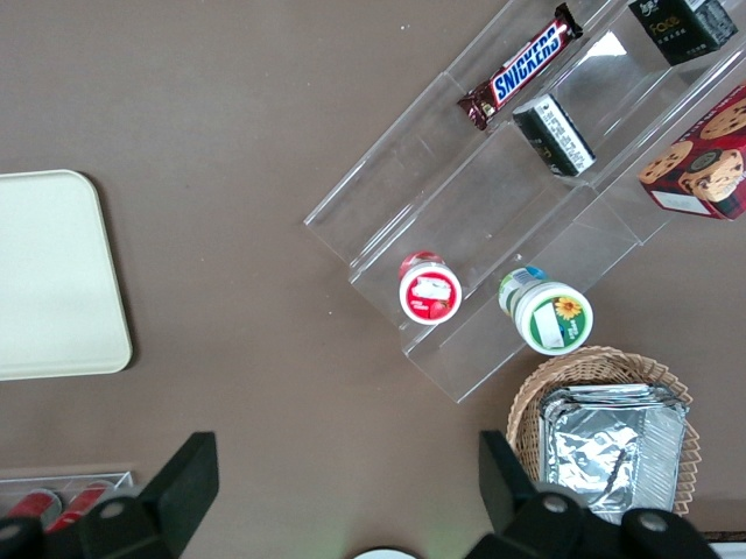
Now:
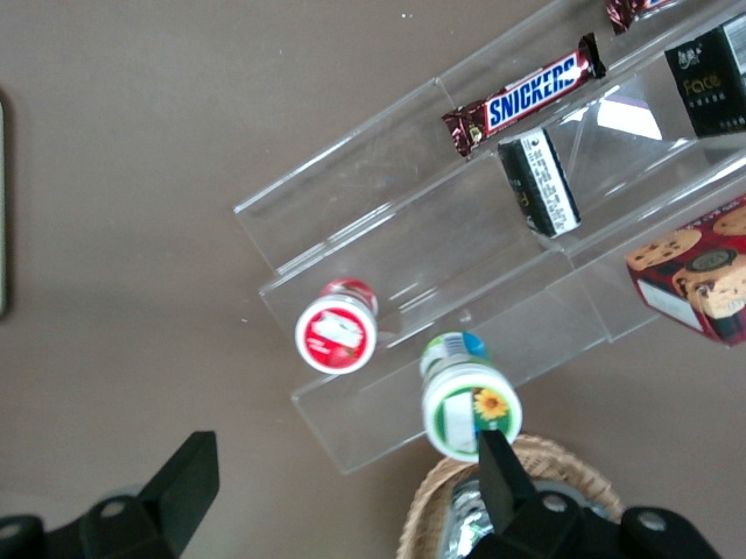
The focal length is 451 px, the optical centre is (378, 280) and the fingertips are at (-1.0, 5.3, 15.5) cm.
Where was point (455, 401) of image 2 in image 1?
[542, 312]
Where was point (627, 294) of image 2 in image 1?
[645, 204]
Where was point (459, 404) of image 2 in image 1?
[545, 313]
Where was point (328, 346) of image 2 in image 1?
[426, 303]
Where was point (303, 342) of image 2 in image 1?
[407, 305]
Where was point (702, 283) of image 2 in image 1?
[701, 179]
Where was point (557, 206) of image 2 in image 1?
[574, 151]
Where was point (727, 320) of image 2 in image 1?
[726, 201]
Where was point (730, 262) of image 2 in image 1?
[718, 158]
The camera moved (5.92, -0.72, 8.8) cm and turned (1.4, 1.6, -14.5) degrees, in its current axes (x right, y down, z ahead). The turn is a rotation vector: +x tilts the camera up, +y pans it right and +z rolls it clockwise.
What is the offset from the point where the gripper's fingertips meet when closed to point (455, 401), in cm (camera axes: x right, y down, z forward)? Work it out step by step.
In image 1: (542, 312)
Lens distortion: small
Without the rotation = (542, 312) rotated by (-1.4, -1.6, 14.5) degrees = (514, 361)
Parallax in x = 514 - 455 = 59 px
Pixels from centre = 514 - 378 = 136 px
Depth = (focal length * move right - pixels from centre * move ahead) / parallax = (451 * 5.92 - 136 * 8.8) / 59 = (2669.92 - 1196.8) / 59 = 1473.12 / 59 = 25.0 cm
Right of the camera = (x - centre x) * depth / focal length = (455 - 378) * 25.0 / 451 = 4.3 cm
Down from the camera = (y - centre y) * depth / focal length = (401 - 280) * 25.0 / 451 = 6.7 cm
Offset = (right, down, depth) - fingertips = (4.3, 6.7, 25.0) - (-1.0, 5.3, 15.5) = (5.3, 1.4, 9.5) cm
Between the fingers? no
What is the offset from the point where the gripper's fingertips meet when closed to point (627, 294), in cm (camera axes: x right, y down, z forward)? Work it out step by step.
In image 1: (645, 204)
Lens distortion: small, but the shift is too small to rely on once the turn is undone
Estimated depth ~ 31.7 cm
Right of the camera ~ 17.7 cm
Down from the camera ~ 1.0 cm
Offset = (right, down, depth) - fingertips = (17.7, 1.0, 31.7) - (-1.0, 5.3, 15.5) = (18.7, -4.3, 16.2) cm
Between the fingers? no
